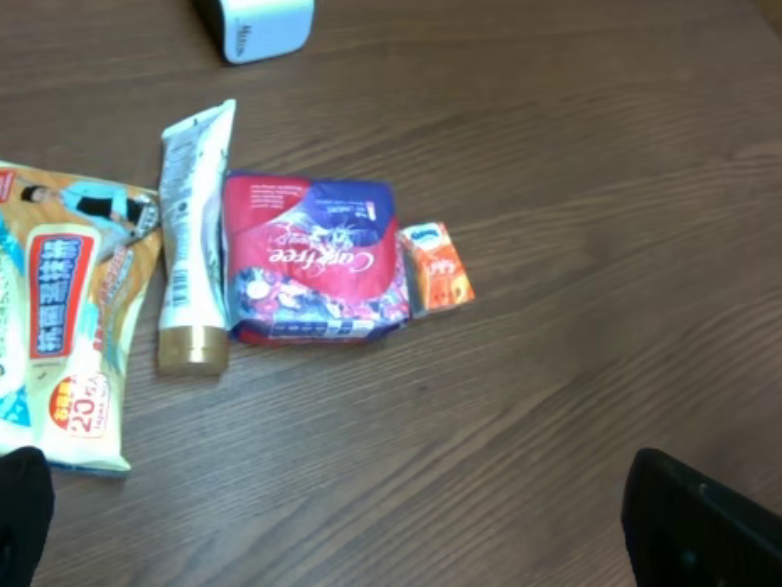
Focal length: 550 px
1. Would lifting the yellow packet seen at (66, 240) straight up in the picture leave it on the left side of the image?
[a] no
[b] yes
[b]
2. If a box is put right beside the yellow packet seen at (66, 240) on its left-hand side in the picture, is it horizontally closer to the orange-and-white packet seen at (440, 290) than the yellow packet seen at (66, 240) is?
[a] yes
[b] no
[b]
